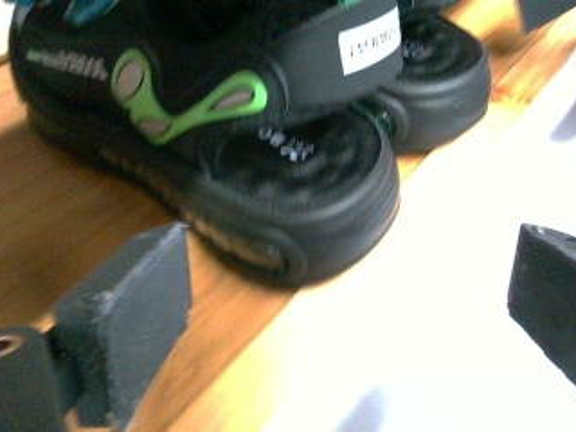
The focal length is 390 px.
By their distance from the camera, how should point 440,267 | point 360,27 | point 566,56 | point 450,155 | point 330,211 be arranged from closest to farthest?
point 360,27 < point 330,211 < point 440,267 < point 450,155 < point 566,56

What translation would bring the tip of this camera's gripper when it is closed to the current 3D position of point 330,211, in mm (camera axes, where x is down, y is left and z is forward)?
(-9, 5, 6)

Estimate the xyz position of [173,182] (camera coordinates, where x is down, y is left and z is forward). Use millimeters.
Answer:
(-11, 37, 132)

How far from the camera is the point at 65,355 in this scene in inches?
2.54

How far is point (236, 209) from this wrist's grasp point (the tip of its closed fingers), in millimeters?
36

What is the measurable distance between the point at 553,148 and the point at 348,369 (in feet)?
0.487

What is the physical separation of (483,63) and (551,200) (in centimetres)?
6.7

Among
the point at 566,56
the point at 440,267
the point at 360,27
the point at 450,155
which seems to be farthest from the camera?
the point at 566,56

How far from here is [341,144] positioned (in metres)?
0.133

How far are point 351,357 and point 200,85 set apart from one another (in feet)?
0.314

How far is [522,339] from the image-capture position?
5.16 inches

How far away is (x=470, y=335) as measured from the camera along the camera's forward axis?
0.132 metres

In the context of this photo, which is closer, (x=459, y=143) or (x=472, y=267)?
(x=472, y=267)

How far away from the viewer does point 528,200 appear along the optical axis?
16.4 centimetres

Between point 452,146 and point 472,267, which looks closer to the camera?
point 472,267

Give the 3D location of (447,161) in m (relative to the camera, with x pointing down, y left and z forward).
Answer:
(-0.025, -0.072, 0.171)

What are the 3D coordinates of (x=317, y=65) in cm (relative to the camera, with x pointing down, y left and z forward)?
(-3.6, -0.7, 9.4)

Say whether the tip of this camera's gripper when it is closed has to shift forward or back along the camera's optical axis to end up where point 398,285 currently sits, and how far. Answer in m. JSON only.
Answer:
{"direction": "forward", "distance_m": 0.029}

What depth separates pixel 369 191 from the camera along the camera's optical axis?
12.4 centimetres

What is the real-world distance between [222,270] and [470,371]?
9.1 cm

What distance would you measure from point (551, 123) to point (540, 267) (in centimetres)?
15.0

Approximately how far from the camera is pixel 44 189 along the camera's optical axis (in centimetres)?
16.0

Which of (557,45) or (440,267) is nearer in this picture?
(440,267)

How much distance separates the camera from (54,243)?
5.77 inches

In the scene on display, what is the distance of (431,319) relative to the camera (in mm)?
135

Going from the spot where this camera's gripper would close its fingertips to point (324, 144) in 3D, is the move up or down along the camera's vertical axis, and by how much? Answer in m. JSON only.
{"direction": "up", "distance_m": 0.032}
